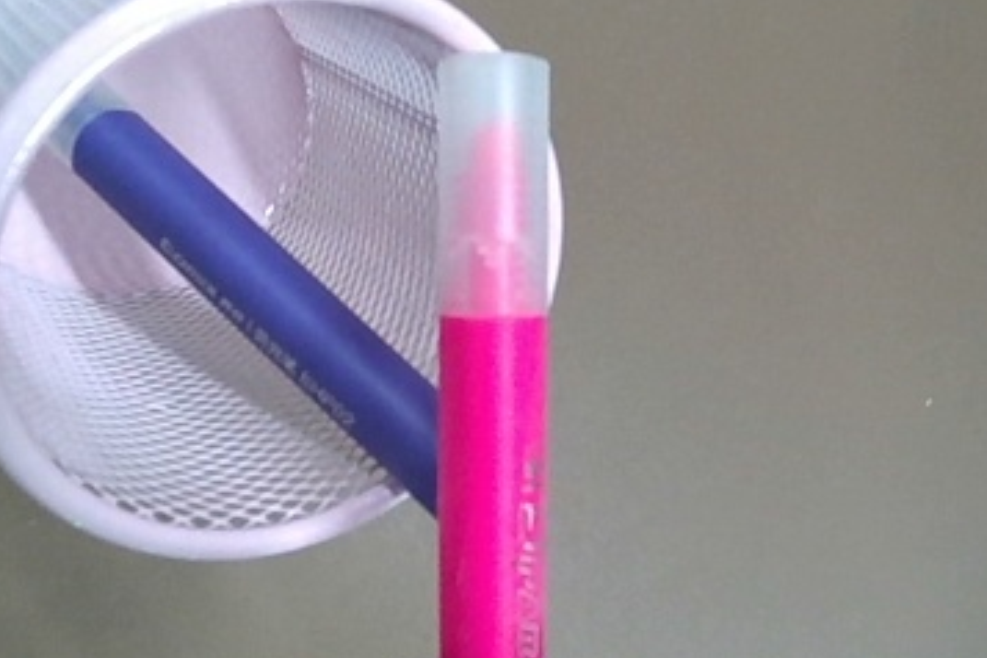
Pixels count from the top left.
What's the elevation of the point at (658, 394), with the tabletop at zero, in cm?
0.0

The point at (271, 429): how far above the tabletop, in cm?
7.1

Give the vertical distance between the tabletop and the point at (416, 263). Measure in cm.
5.8

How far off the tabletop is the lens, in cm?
23.3

